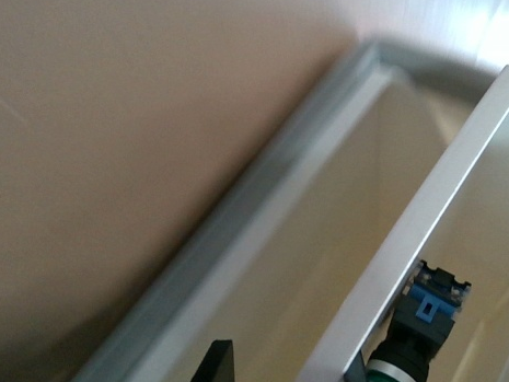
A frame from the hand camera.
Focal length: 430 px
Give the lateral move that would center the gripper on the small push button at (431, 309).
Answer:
right 2.5 inches
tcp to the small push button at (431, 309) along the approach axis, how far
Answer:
0.9 inches
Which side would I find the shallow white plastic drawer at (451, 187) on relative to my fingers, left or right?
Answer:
right
